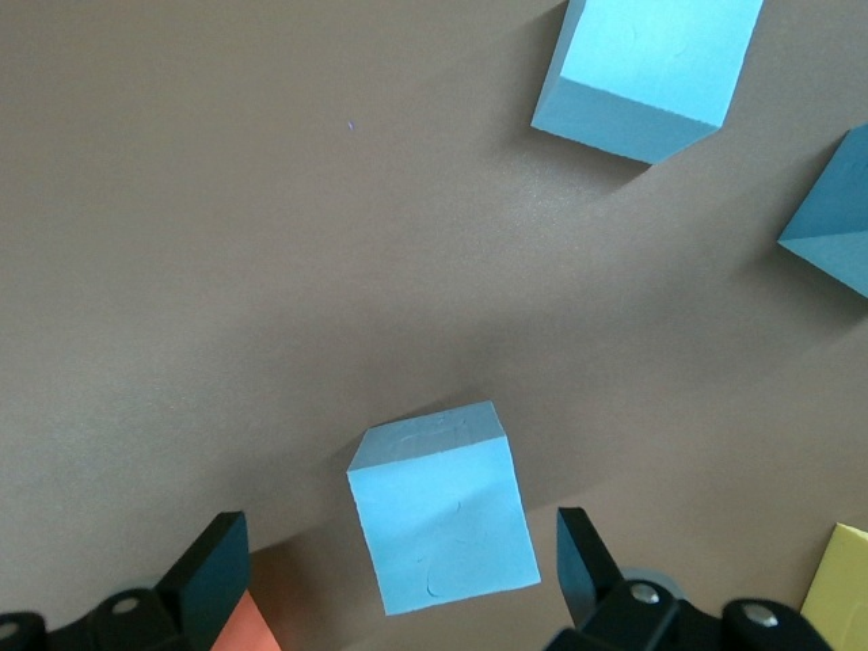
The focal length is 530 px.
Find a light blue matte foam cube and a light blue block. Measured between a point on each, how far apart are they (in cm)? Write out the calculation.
Light blue matte foam cube: pixel (431, 478), depth: about 19.5 cm
Light blue block: pixel (827, 231), depth: about 21.4 cm
Offset in the image plane: about 18.9 cm
Depth offset = 21.4 - 19.5 = 1.9 cm
Total distance = sqrt(offset in the image plane^2 + depth offset^2) = sqrt(18.9^2 + 1.9^2) = 19.0 cm
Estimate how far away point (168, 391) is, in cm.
25.4
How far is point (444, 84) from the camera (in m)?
0.240
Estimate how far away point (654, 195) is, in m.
0.243
